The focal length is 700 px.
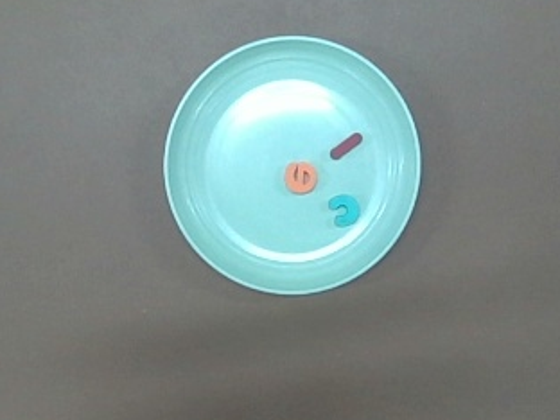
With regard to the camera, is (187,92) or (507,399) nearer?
(187,92)

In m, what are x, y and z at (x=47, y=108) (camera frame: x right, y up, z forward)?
(-0.186, 0.081, 0.559)

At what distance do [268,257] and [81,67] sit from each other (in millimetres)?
212

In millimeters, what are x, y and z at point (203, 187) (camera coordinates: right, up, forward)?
(-61, 17, 556)

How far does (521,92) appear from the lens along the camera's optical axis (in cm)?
56.0

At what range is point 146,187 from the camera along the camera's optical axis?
565 millimetres

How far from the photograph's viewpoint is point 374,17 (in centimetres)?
55.5

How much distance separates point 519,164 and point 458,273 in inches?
3.93

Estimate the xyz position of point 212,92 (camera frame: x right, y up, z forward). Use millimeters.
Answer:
(-53, 91, 548)

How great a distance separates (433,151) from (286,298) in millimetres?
168

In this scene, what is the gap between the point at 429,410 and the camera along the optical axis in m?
0.581

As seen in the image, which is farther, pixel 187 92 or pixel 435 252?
pixel 435 252

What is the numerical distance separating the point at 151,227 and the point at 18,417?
0.203m

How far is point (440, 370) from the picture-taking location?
0.578 m

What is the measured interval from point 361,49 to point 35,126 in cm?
26.7

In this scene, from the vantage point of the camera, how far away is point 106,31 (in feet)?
1.820

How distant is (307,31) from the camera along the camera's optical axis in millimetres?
556

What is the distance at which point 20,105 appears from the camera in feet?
1.834

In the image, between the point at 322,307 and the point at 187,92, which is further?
the point at 322,307

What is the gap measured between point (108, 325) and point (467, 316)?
0.299 meters

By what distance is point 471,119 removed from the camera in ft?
1.843
